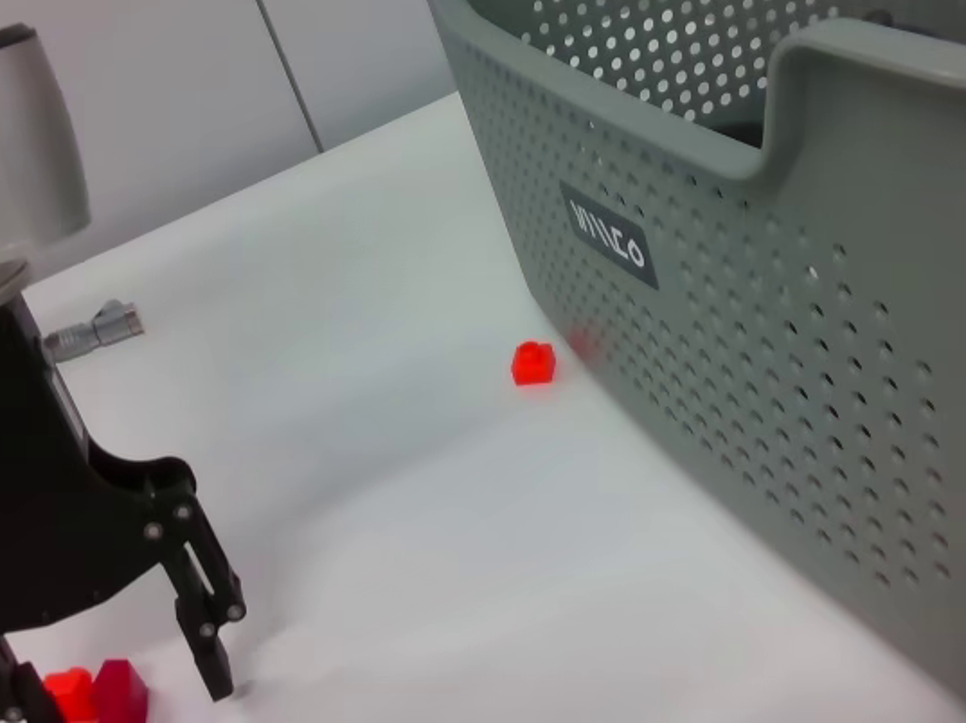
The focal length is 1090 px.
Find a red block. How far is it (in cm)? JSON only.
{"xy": [121, 691], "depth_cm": 36.2}
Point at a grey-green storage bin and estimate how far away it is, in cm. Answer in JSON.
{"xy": [808, 304], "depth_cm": 24.4}
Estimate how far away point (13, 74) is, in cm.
25.9
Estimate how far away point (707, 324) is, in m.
0.295
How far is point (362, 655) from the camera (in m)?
0.362
